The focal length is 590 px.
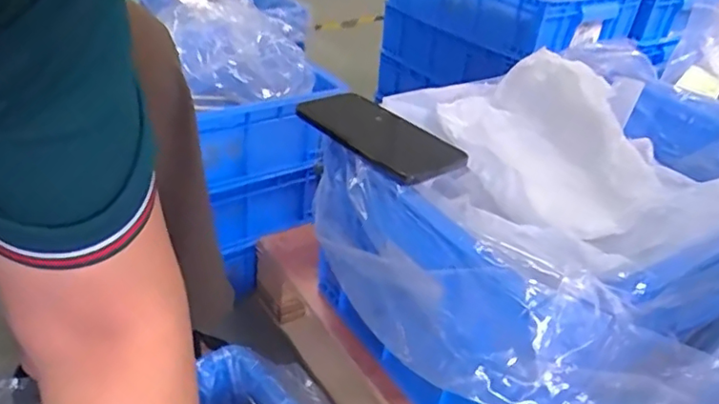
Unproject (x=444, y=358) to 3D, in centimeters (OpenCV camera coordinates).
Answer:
(5.9, 10.9, 40.7)

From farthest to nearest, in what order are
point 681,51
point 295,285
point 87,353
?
point 681,51, point 295,285, point 87,353

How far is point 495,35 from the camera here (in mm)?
1033

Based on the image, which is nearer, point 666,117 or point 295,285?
point 666,117

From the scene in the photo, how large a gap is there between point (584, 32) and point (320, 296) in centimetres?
67.2

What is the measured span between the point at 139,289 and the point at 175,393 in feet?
0.21

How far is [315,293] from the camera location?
29.93 inches

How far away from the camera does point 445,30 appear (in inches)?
44.65

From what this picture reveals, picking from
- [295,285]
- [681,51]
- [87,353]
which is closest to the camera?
[87,353]

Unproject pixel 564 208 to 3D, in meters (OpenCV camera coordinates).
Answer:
(0.188, 0.006, 0.535)

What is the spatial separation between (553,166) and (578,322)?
24.4 centimetres

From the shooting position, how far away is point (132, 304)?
30.8 cm

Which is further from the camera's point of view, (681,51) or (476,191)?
(681,51)

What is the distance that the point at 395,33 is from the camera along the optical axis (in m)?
1.26

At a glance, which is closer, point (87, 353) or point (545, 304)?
point (87, 353)

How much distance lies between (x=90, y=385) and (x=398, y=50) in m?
1.07

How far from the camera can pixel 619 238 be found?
1.623 ft

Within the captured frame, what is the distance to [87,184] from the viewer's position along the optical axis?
267mm

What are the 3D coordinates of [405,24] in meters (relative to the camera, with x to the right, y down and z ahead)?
(0.098, -0.375, 1.237)

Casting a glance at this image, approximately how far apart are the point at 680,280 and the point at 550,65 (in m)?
0.27

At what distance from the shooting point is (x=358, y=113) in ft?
1.82

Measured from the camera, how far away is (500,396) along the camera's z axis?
0.36m

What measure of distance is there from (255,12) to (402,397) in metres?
0.65
